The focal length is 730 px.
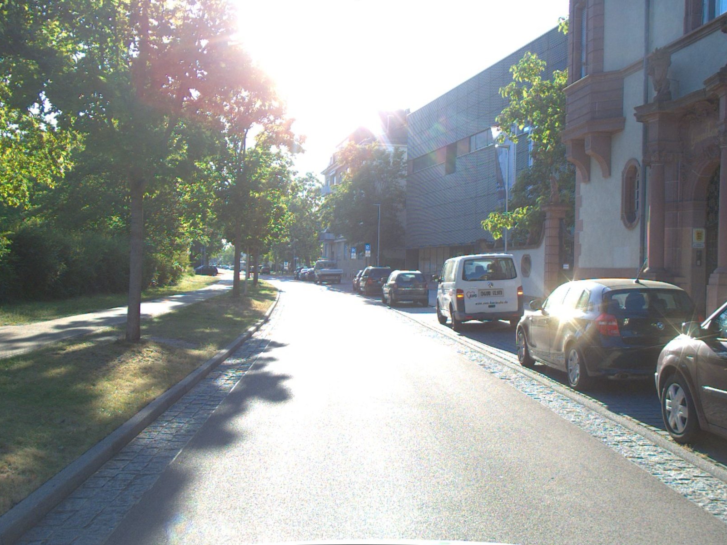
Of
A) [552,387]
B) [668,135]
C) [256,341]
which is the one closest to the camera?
[552,387]

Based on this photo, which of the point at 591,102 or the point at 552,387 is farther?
the point at 591,102

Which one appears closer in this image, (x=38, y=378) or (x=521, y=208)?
(x=38, y=378)

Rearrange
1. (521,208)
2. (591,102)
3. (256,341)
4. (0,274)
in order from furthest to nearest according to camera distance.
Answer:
(521,208) → (591,102) → (0,274) → (256,341)

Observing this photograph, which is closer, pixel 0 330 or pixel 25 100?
pixel 25 100

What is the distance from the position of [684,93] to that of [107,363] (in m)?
14.6

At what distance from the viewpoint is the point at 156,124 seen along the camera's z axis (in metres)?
10.6

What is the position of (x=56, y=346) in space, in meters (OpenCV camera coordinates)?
(-4.82, 1.11, 11.45)

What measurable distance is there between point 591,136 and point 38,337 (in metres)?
15.6

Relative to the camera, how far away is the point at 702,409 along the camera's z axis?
656 centimetres

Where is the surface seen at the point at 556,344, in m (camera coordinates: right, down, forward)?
(2.83, 1.01, 10.79)

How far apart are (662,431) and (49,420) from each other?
19.0 ft

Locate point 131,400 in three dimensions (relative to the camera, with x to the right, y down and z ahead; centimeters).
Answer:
(-243, 128, 765)

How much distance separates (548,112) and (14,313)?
79.1 feet

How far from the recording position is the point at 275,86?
454 inches

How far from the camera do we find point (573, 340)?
1016 centimetres

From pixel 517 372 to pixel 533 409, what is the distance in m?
3.30

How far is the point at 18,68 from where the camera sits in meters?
9.97

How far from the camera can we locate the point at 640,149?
19664mm

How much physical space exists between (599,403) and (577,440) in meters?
2.22

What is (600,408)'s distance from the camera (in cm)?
850

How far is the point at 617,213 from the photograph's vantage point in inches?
823

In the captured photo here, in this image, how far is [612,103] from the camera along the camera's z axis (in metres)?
20.8
